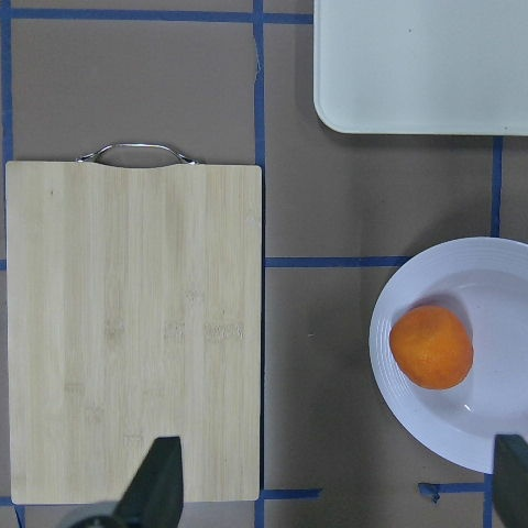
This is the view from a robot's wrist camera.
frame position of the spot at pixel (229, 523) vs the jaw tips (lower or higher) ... lower
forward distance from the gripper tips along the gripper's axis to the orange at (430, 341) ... 319 millimetres
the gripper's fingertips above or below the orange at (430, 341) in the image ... below
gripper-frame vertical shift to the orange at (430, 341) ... 48 millimetres down
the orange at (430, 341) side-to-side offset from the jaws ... 117 millimetres right
